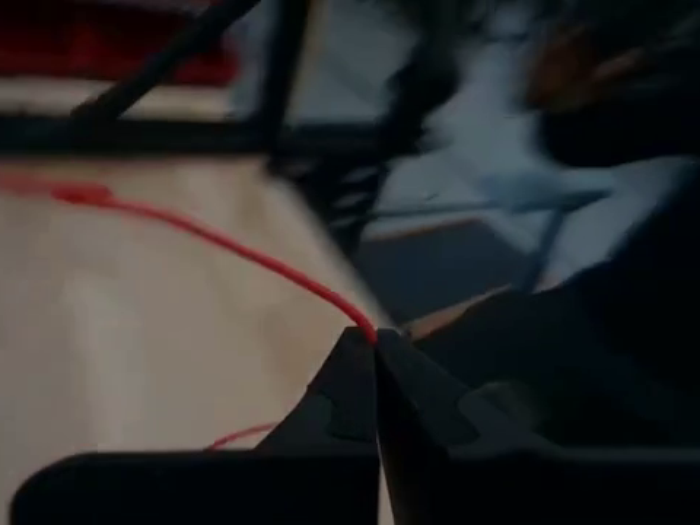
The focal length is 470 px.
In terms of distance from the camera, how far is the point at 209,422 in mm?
315

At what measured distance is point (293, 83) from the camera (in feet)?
1.828

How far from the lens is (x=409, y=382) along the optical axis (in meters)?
0.077

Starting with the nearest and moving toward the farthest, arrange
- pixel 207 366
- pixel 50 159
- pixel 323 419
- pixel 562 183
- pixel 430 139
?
1. pixel 323 419
2. pixel 207 366
3. pixel 50 159
4. pixel 430 139
5. pixel 562 183

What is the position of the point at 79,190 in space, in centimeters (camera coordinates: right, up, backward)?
(-26.5, 7.1, -45.1)

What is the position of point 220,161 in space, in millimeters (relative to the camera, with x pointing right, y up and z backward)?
(-160, 125, -580)

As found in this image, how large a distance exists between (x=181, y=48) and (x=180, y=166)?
12.7cm

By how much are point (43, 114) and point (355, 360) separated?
554mm

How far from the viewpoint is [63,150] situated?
0.477m

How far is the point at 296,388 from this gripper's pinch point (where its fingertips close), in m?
0.266

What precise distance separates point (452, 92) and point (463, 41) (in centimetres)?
6.9

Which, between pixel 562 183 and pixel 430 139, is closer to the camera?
pixel 430 139

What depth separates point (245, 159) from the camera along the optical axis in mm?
601

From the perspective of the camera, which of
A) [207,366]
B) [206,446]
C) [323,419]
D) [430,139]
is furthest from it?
[430,139]

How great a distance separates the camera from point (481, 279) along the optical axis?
178.8 centimetres

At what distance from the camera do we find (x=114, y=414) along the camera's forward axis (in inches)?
11.69

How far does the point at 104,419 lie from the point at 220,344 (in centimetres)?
9.9

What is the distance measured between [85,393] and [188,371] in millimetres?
68

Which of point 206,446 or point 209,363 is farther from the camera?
point 209,363

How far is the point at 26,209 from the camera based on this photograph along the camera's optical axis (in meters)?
0.410

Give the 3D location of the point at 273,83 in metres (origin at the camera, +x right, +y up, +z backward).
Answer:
(-0.090, 0.209, -0.551)

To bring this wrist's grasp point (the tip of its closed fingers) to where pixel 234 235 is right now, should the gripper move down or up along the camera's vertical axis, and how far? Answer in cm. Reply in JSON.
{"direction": "up", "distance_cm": 4.7}

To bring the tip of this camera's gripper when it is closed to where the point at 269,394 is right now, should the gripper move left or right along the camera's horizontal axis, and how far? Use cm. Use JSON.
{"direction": "left", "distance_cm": 6.7}

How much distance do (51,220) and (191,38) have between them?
228 millimetres

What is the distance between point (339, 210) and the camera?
73.9 centimetres

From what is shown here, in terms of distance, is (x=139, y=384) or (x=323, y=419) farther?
(x=139, y=384)

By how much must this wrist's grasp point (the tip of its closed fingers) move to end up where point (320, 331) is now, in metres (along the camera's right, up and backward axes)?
(-0.033, -0.041, -0.303)
